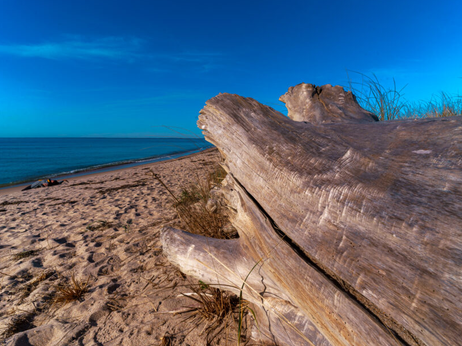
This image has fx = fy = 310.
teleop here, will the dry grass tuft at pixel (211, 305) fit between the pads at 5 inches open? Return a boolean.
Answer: false
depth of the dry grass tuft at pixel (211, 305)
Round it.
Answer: 67 inches
